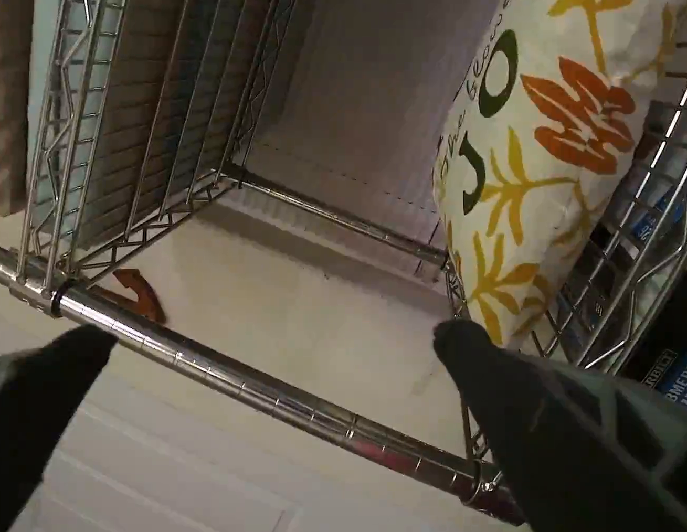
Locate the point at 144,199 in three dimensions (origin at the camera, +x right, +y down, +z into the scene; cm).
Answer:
(-20.1, -6.5, 49.8)

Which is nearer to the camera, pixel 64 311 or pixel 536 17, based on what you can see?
pixel 536 17

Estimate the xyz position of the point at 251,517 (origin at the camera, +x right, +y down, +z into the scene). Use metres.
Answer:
(-0.200, 0.578, 1.163)

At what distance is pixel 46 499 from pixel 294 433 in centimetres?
80.3

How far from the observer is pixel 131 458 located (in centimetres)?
115.6

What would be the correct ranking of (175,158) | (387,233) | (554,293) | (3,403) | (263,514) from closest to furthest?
(3,403), (554,293), (175,158), (387,233), (263,514)

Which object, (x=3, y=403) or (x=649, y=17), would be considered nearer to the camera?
(x=3, y=403)

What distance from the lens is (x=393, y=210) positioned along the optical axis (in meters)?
0.91

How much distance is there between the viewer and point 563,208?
1.014 feet

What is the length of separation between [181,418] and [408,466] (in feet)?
2.78

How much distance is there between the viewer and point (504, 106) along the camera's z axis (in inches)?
12.32

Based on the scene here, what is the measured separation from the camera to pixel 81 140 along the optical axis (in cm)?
34.4

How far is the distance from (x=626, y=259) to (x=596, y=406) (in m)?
0.29

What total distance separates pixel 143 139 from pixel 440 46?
54.2cm

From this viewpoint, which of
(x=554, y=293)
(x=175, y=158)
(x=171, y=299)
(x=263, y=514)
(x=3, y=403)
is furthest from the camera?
(x=263, y=514)

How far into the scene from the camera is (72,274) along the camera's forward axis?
0.37 meters

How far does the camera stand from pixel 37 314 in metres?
1.01

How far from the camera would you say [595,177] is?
306 mm

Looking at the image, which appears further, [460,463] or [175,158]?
[175,158]

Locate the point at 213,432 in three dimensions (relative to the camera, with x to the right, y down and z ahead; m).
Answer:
(-0.269, 0.360, 1.083)

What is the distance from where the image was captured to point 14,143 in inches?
15.12

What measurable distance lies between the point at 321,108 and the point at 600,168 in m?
0.62

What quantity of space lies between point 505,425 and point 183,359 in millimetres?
294
